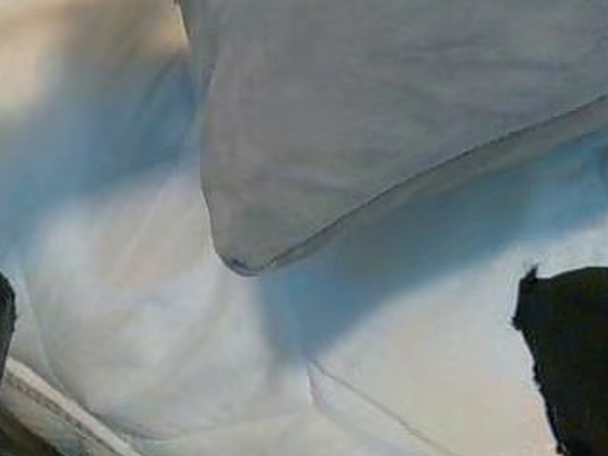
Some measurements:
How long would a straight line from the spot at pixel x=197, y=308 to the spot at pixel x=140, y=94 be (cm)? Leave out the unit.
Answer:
9.1
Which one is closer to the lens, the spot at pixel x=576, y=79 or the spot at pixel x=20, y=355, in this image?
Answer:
spot at pixel x=576, y=79
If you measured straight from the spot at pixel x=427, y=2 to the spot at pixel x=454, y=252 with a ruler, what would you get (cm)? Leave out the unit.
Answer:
10.1
